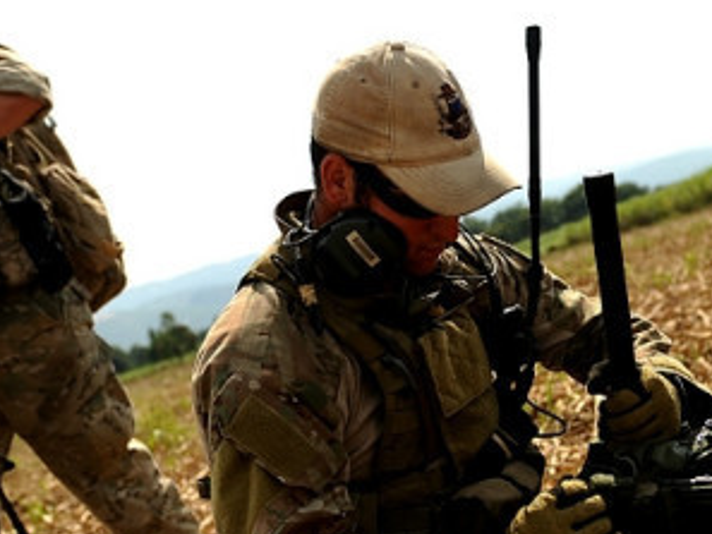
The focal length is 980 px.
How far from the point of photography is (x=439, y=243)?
2474mm

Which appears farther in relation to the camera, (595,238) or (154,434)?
(154,434)

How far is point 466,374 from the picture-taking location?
2.49m

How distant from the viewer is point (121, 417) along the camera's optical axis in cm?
387

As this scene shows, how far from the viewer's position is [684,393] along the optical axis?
261 centimetres

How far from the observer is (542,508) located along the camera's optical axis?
2.08 meters

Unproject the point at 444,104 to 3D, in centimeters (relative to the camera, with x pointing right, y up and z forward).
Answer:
(22, 38, 240)

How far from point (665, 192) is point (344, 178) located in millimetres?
27129

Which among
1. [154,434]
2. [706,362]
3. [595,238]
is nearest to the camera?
[595,238]

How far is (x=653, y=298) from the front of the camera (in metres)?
8.39

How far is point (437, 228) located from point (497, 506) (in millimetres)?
718

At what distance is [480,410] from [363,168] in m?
0.69

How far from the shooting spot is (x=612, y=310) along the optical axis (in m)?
2.34

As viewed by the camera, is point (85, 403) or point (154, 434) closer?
point (85, 403)

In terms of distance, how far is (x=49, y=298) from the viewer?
12.6 feet

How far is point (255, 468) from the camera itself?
2.23 meters

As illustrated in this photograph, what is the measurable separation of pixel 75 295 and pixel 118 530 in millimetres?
943

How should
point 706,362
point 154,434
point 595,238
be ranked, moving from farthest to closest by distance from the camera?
point 154,434 > point 706,362 > point 595,238

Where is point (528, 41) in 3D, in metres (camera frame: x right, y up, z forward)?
(0.46, 0.59, 2.65)

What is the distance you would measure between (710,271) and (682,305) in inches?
57.9

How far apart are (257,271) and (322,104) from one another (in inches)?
17.4

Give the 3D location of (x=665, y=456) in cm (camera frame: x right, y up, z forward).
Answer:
(70, -43, 213)

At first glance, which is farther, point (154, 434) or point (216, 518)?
point (154, 434)
